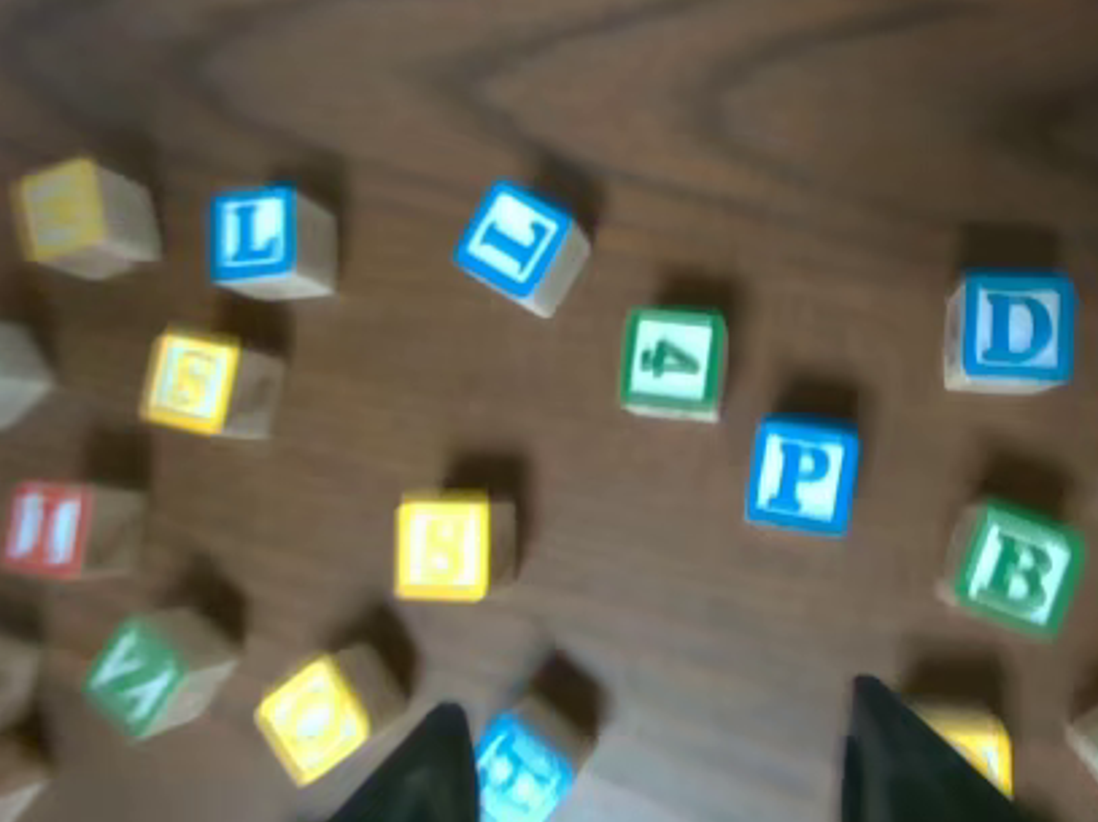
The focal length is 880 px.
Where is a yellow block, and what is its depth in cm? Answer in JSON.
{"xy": [308, 715], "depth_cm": 28.0}
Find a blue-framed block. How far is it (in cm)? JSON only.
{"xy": [807, 456], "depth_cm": 25.9}
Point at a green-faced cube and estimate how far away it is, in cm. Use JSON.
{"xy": [675, 338], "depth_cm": 26.8}
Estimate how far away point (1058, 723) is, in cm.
27.1
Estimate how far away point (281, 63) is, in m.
0.331
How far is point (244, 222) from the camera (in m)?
0.295
